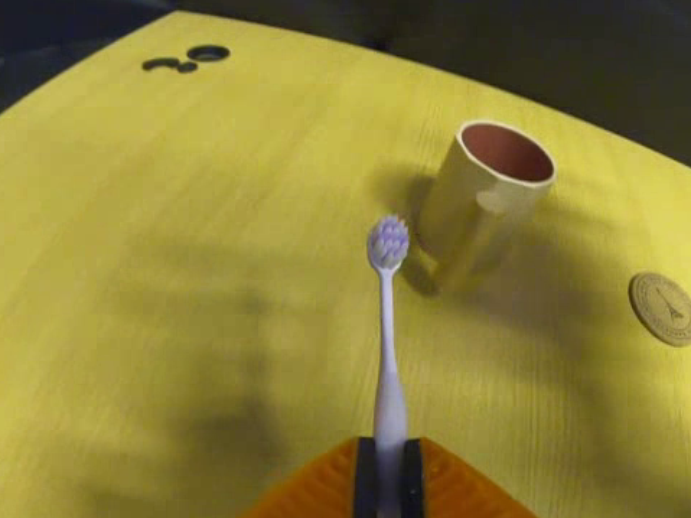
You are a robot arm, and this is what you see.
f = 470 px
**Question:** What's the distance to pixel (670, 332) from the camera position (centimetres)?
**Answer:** 33.9

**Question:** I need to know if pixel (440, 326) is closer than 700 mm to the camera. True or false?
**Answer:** True

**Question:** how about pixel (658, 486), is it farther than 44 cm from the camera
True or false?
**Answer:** False

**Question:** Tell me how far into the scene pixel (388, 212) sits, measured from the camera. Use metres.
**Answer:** 0.370

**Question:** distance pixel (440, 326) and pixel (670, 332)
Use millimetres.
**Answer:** 230

